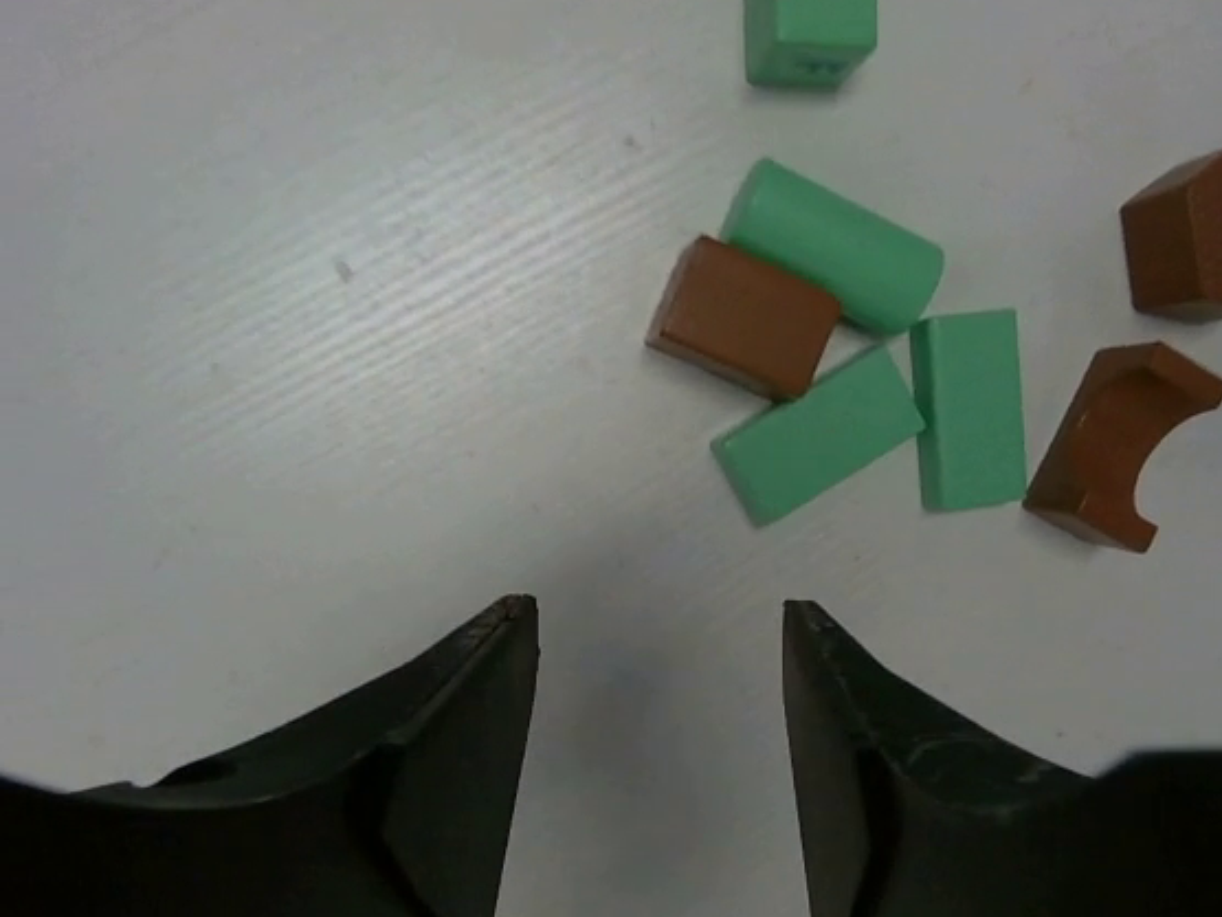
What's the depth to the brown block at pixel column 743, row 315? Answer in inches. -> Roughly 9.2in from the viewpoint.
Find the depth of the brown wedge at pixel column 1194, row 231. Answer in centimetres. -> 25.6cm or so.
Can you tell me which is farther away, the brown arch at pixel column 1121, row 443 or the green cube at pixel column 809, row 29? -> The more distant is the brown arch.
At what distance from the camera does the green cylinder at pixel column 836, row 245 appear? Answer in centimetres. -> Somewhere near 23.8cm.
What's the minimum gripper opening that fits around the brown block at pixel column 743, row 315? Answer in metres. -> Somewhere near 0.032m.
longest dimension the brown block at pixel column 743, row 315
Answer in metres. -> close to 0.047m
